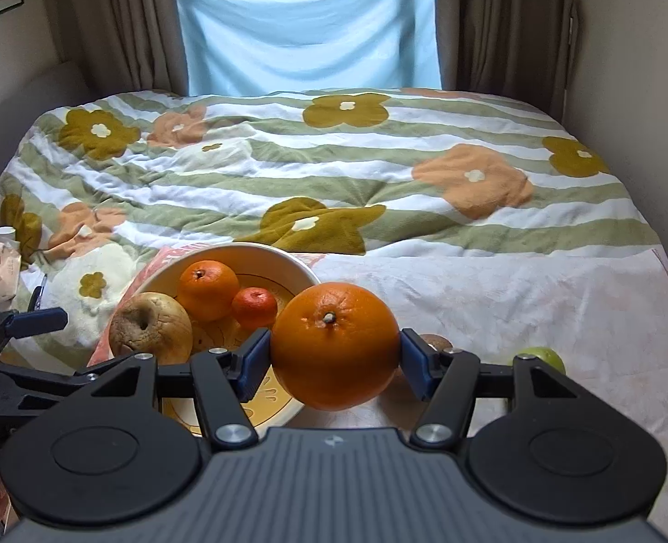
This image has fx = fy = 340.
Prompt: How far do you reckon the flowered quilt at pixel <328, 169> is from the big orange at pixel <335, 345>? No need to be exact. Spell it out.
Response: seventy-one centimetres

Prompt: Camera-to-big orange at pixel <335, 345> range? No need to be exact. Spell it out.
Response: twelve centimetres

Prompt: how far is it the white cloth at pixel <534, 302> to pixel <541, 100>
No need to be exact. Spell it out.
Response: one hundred twenty-seven centimetres

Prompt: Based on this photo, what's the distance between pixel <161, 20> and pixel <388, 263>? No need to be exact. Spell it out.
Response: one hundred forty-four centimetres

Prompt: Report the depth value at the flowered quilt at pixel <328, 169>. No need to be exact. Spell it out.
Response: seventy-eight centimetres

